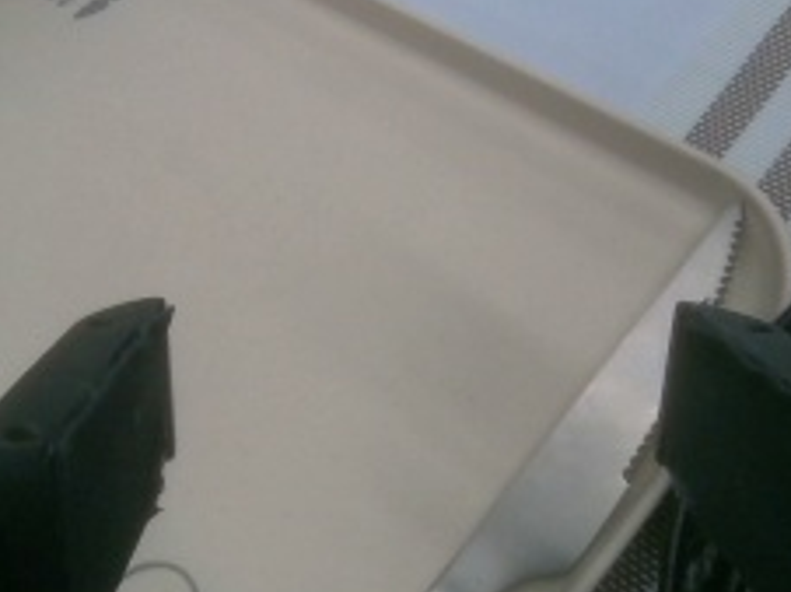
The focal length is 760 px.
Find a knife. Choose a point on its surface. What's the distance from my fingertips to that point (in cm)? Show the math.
Where the fingertips would meet: pixel (405, 338), depth ≈ 11.2 cm
Knife: pixel (530, 541), depth ≈ 16.8 cm
Forward = object depth − fingertip depth = 16.8 − 11.2 = 5.6 cm
Right of the fingertips ≈ 3.2 cm
Down from the fingertips ≈ 4.8 cm
Straight-line distance = √(forward² + right² + down²) = √(5.6² + 3.2² + 4.8²) = 8.0 cm
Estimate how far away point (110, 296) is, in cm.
22.7
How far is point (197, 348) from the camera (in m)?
0.213
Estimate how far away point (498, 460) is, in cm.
18.1
